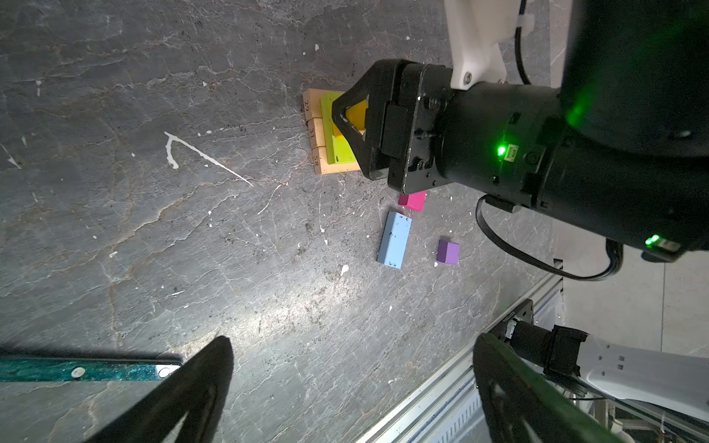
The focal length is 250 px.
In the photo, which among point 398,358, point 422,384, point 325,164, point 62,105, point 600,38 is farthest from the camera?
point 422,384

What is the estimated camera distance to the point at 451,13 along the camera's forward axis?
0.427 ft

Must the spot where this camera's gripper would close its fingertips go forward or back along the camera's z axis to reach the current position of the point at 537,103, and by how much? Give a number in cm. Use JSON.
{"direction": "forward", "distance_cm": 1.8}

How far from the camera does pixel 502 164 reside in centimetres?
12.2

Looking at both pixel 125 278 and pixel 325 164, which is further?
pixel 325 164

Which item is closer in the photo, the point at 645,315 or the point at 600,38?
the point at 600,38

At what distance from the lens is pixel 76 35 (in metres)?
0.156

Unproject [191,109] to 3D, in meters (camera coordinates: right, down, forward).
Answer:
(-0.125, -0.072, 0.191)

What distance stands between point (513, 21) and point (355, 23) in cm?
19.5

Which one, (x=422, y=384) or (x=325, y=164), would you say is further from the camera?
(x=422, y=384)

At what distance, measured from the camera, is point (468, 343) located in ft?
1.401

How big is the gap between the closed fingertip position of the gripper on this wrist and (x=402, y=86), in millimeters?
120

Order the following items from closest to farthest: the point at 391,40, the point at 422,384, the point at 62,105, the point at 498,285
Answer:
the point at 62,105
the point at 391,40
the point at 422,384
the point at 498,285

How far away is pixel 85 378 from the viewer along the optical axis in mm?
158

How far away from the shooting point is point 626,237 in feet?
0.327

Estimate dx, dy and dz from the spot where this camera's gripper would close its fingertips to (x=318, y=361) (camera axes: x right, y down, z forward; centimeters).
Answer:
(-3.7, 10.0, 16.9)

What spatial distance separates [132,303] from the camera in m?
0.176

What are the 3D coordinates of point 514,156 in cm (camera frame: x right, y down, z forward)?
(7.5, -2.3, 11.7)

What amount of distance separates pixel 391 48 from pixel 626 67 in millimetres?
280

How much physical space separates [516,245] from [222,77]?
56.6 cm

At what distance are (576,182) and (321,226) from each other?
7.97 inches

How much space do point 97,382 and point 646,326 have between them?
95.2 centimetres

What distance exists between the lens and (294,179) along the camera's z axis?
24.0 centimetres

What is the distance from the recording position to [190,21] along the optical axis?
0.189m

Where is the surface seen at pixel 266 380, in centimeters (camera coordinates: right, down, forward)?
(-8.2, 15.0, 23.2)

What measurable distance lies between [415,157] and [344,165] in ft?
0.389

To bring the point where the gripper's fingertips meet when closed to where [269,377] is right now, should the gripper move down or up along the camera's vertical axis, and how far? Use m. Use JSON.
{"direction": "down", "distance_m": 0.097}
